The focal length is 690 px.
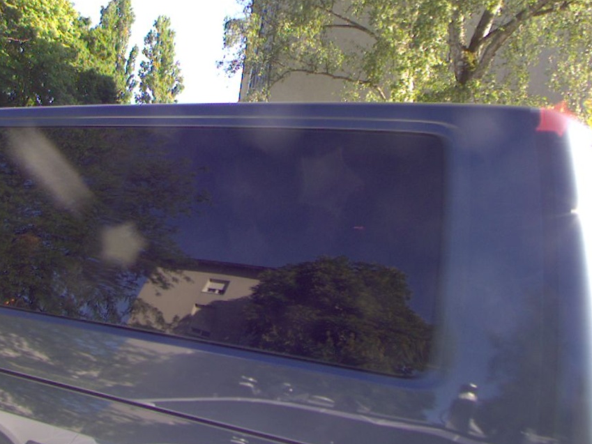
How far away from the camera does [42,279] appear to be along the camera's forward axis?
276 centimetres

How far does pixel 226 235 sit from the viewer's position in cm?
186

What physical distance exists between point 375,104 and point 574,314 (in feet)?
2.22

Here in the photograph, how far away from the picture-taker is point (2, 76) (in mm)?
34534

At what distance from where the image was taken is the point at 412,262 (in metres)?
1.58

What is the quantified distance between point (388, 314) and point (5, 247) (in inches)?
60.5

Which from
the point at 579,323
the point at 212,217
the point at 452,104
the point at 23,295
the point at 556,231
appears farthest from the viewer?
the point at 23,295

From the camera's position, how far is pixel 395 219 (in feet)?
5.42

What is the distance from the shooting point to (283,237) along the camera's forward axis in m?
1.72

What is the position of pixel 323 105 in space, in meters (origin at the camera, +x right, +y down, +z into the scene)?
(0.07, -0.29, 1.81)

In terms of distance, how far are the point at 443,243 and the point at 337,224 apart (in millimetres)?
259

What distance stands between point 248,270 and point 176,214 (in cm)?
27

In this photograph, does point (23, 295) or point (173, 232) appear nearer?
point (173, 232)

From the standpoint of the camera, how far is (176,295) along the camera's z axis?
5.91ft

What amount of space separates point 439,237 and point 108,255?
2.77ft

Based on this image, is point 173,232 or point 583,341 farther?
point 173,232

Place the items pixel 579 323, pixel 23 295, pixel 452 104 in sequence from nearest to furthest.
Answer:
pixel 579 323 < pixel 452 104 < pixel 23 295

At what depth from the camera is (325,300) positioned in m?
1.63

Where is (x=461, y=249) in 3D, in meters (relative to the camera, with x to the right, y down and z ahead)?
(0.33, 0.05, 1.44)

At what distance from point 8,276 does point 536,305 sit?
1968 millimetres

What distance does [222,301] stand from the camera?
1.76 m

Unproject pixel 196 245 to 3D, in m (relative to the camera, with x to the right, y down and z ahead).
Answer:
(-0.27, 0.06, 1.84)

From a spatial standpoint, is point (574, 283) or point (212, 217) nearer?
point (574, 283)
